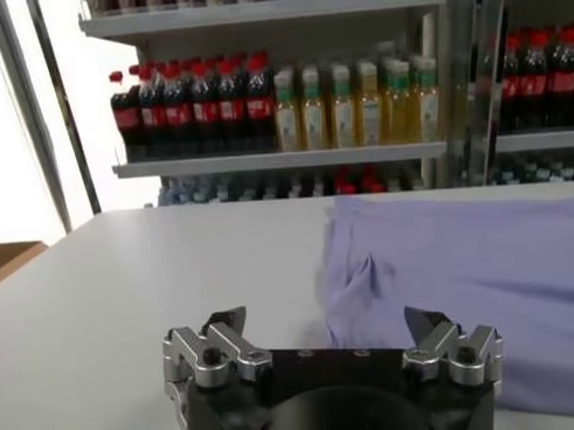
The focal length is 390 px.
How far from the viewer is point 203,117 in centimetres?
101.8

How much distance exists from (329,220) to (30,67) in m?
1.78

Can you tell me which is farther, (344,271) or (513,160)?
(513,160)

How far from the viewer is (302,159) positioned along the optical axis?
101.6 centimetres

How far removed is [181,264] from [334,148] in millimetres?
720

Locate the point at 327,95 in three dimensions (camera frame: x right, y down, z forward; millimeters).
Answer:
(108, -313, 1012)

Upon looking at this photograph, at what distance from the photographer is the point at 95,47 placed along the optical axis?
4.978 feet

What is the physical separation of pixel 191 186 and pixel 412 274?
105.4cm

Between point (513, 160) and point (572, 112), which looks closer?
point (572, 112)

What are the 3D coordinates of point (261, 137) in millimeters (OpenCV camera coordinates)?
(-68, -207, 1038)

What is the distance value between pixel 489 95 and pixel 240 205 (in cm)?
64.9

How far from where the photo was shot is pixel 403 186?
1172 millimetres

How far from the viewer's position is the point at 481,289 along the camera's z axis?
301 millimetres

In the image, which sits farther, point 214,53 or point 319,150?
point 214,53

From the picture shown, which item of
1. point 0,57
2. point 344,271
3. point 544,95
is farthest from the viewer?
point 0,57

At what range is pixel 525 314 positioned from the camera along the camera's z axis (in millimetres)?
267

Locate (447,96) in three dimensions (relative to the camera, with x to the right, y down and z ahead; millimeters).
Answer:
(397, -293, 940)

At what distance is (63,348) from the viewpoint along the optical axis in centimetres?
29.0

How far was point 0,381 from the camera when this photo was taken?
26.6 centimetres

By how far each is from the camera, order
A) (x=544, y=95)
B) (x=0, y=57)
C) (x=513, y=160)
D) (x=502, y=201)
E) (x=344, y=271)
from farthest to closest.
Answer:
(x=0, y=57), (x=513, y=160), (x=544, y=95), (x=502, y=201), (x=344, y=271)

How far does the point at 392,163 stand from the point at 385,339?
3.377 ft

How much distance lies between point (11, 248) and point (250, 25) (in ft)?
5.32

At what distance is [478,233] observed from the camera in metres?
0.38
